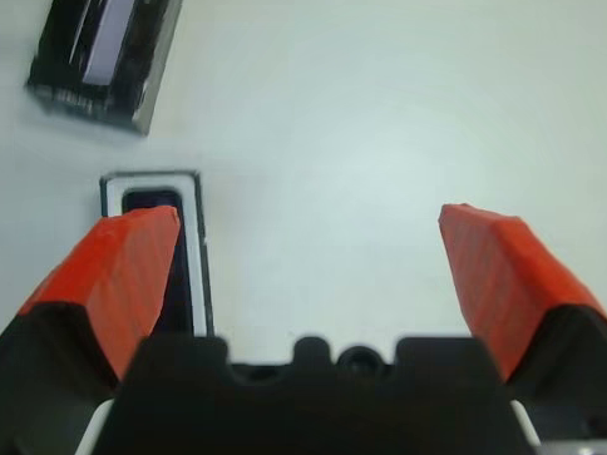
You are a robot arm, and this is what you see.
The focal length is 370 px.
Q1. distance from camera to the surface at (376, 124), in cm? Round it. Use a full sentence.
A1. From where the picture was taken, the surface at (376, 124) is about 25 centimeters away.

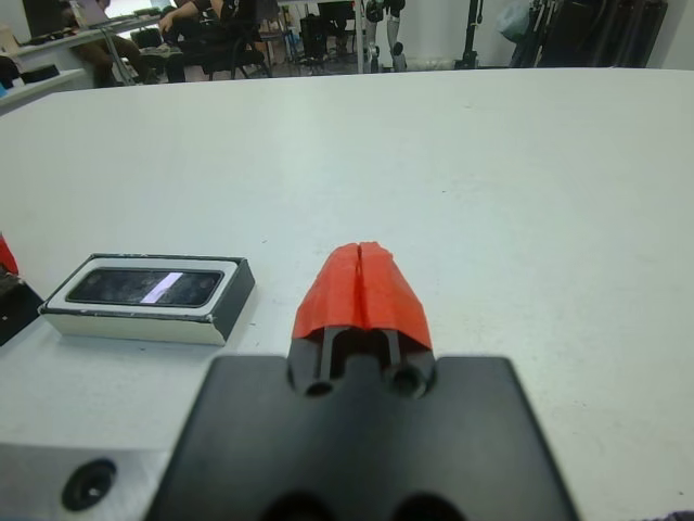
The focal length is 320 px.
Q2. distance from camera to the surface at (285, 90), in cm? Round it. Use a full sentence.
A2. From where the picture was taken, the surface at (285, 90) is about 55 centimeters away.

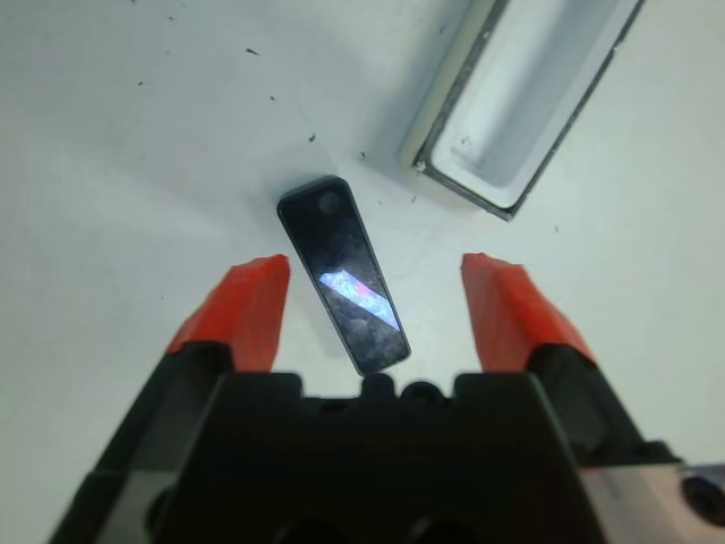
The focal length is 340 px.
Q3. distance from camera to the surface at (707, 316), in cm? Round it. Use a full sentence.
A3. From where the picture was taken, the surface at (707, 316) is about 22 centimeters away.

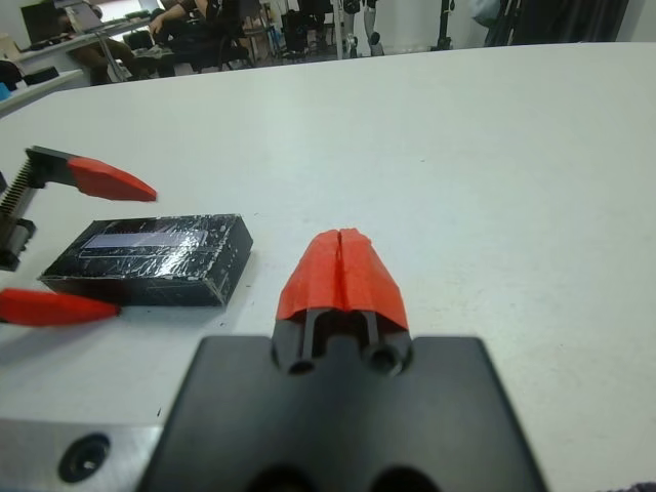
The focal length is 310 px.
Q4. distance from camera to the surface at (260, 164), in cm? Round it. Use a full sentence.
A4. From where the picture was taken, the surface at (260, 164) is about 29 centimeters away.

